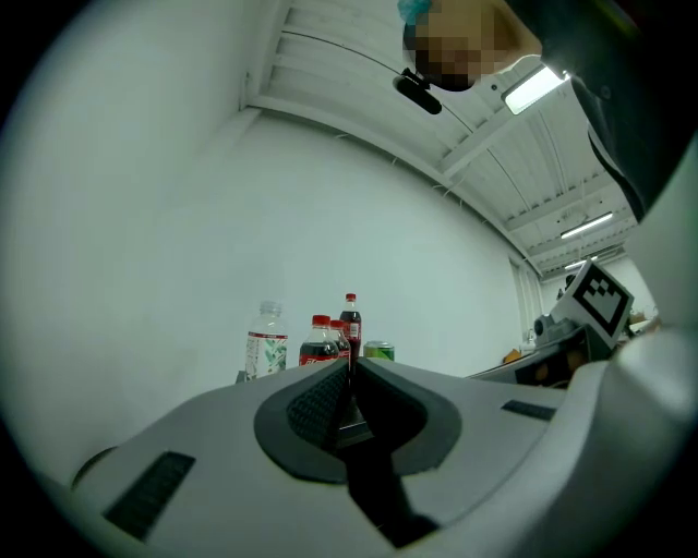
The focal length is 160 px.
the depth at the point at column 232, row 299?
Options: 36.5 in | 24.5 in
24.5 in
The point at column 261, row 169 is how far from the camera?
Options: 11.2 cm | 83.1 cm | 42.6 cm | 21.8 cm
83.1 cm
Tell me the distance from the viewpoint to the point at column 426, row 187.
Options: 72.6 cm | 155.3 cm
155.3 cm
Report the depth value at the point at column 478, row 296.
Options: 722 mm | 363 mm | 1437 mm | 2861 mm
1437 mm
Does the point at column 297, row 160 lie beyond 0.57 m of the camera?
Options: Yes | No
Yes
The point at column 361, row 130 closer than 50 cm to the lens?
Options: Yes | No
No
